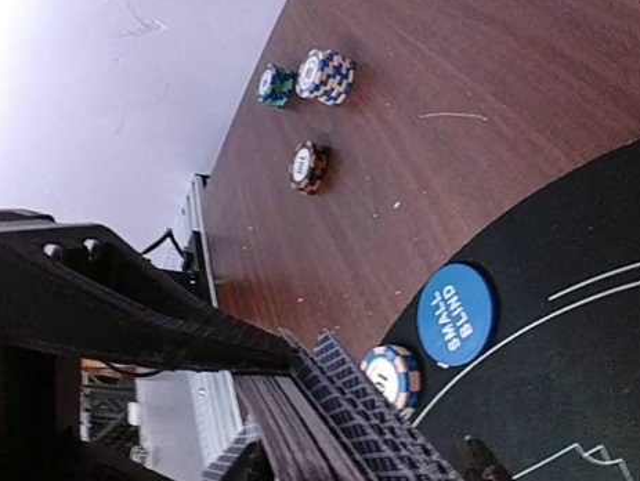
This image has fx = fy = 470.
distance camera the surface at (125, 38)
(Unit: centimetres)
55 cm.
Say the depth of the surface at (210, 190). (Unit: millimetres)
641 mm.
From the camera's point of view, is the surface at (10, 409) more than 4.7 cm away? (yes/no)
Yes.
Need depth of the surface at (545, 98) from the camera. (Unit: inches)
7 in.
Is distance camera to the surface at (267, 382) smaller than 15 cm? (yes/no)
Yes.
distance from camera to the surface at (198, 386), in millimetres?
558 mm.
